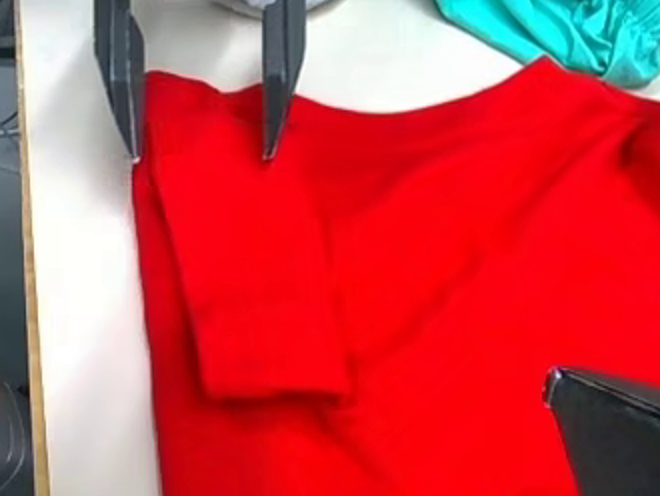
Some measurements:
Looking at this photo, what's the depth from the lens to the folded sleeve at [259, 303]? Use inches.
10.5 inches from the camera.
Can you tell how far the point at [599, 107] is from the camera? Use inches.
Close to 13.9 inches.
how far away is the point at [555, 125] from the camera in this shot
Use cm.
34.4 centimeters or so.
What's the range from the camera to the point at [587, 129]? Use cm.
Maybe 34.6 centimeters.
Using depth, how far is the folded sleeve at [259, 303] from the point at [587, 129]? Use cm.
16.7 centimeters or so.
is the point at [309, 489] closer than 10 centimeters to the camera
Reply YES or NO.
NO
